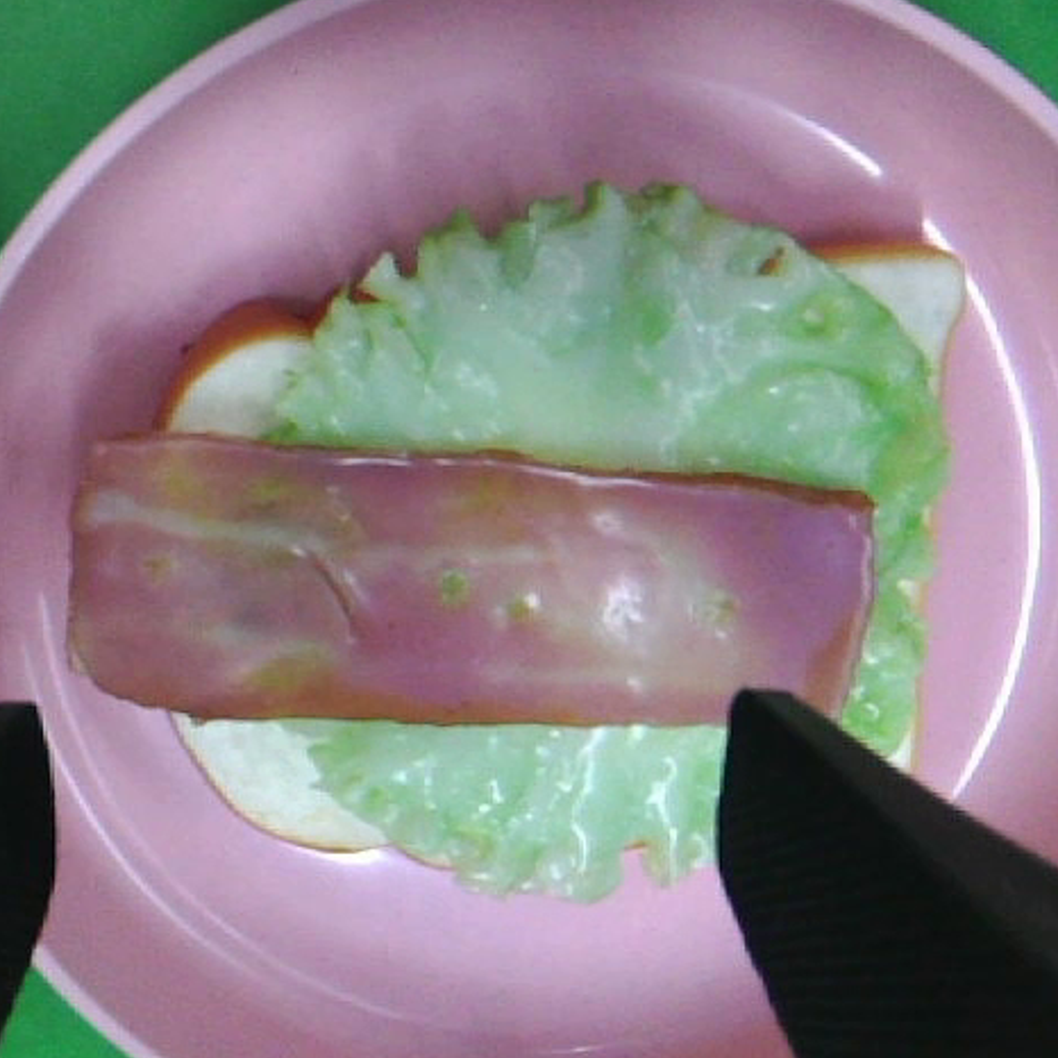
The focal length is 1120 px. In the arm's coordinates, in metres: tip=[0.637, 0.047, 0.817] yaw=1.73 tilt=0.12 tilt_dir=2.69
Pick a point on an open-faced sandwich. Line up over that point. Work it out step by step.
Open-faced sandwich: pixel (450, 543)
Going straight down, the gripper lands at: (352, 595)
Gap right in the image ≈ 0.014 m
Gap up in the image ≈ 0.008 m
Image right, in the arm's axes = (cos(yaw), sin(yaw)) = (cos(1.73), sin(1.73)) = (-0.159, 0.987)
Image up, in the arm's axes = (-sin(yaw), cos(yaw)) = (-0.987, -0.159)
Move = gap right · image right + gap up · image up = 0.014 · (-0.159, 0.987) + 0.008 · (-0.987, -0.159) = (-0.010, 0.013) m
Target = tip + move = (0.637, 0.047) + (-0.010, 0.013) = (0.627, 0.060) m
Length of the move = √((-0.010)² + 0.013²) = 0.016 m
Lined up already (within 0.02 m)? 0.016 < 0.02, so yes
